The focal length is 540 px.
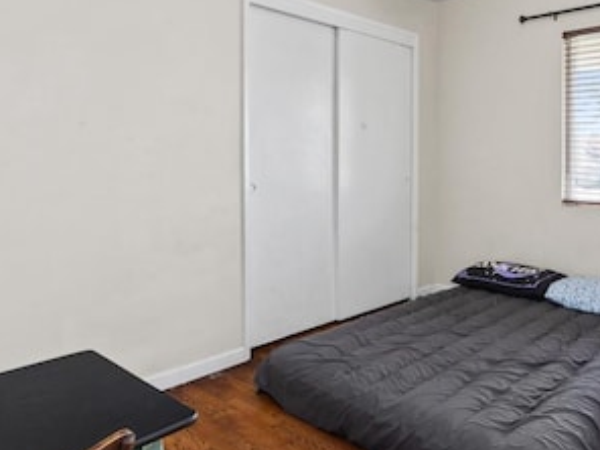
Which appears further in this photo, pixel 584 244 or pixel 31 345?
pixel 584 244

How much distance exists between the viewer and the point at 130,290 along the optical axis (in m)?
2.86

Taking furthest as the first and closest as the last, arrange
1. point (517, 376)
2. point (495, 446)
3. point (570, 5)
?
point (570, 5)
point (517, 376)
point (495, 446)

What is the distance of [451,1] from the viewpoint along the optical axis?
401 centimetres

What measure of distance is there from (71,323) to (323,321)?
1578 millimetres

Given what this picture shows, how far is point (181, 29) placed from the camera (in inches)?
113

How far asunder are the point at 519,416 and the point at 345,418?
0.70 meters

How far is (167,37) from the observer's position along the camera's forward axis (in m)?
2.82

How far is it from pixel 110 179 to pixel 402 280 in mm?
2310

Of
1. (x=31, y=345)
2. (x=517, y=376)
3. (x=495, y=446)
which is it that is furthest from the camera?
(x=31, y=345)

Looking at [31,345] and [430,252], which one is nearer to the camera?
[31,345]

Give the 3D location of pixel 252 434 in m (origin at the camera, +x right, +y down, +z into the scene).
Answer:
(-0.16, 0.86, 2.47)

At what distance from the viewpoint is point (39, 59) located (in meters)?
2.50

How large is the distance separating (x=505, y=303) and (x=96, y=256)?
2.22m

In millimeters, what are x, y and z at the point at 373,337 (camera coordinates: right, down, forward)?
(395, 547, 2727)

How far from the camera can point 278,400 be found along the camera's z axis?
8.63 ft

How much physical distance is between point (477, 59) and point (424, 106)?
0.56m

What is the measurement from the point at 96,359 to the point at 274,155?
1876 mm

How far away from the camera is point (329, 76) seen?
140 inches

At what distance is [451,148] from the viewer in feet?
13.6

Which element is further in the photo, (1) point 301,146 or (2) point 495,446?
(1) point 301,146

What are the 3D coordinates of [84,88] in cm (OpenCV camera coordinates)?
(-92, -63, 262)

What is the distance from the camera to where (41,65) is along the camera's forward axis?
8.22ft
